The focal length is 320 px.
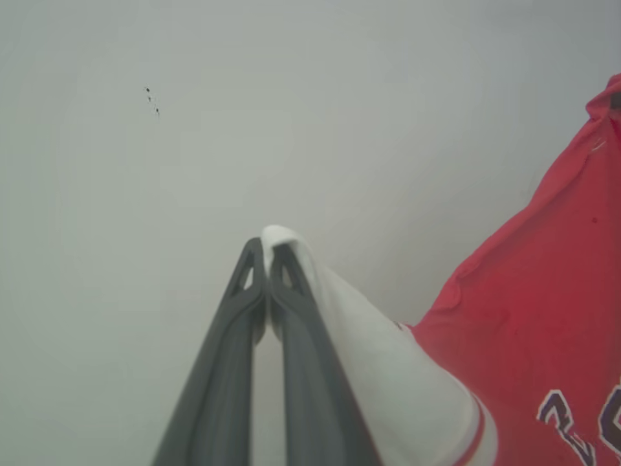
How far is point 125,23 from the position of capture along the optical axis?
14.30 inches

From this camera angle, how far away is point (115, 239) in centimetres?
38.9

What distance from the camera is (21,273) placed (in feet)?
1.193

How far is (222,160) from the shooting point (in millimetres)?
421

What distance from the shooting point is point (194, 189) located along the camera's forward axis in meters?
0.414

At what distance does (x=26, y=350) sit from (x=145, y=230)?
0.763ft

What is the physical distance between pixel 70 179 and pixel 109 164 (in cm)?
5.1

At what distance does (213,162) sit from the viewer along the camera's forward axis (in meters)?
0.417

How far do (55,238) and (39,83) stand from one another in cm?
19.3

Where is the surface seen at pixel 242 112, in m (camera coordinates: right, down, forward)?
(-0.096, -0.173, 0.443)

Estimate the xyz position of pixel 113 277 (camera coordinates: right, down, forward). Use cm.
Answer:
(-25.9, 5.9, 39.6)

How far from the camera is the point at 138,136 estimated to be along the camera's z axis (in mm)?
387

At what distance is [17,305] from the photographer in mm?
368

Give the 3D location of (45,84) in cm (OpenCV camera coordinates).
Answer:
(-32.6, -18.4, 34.9)

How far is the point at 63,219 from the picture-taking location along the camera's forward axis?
1.220 ft
